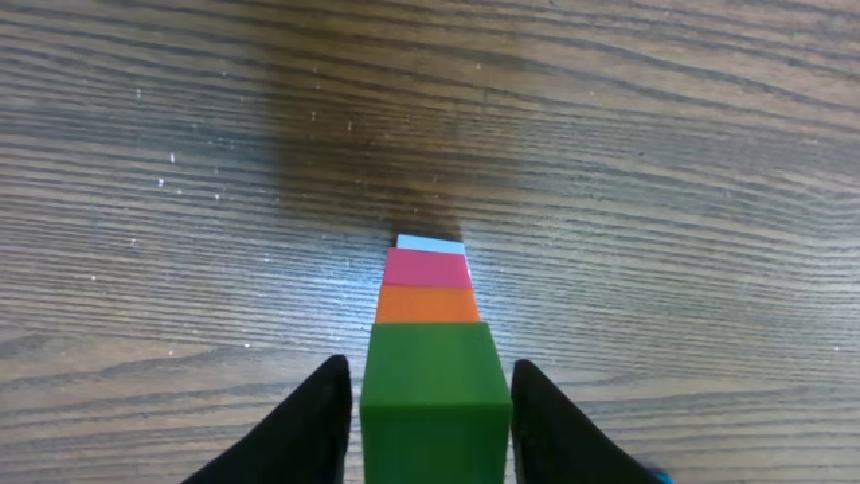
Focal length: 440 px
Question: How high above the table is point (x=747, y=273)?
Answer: 0 mm.

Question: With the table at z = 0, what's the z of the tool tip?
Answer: 81 mm.

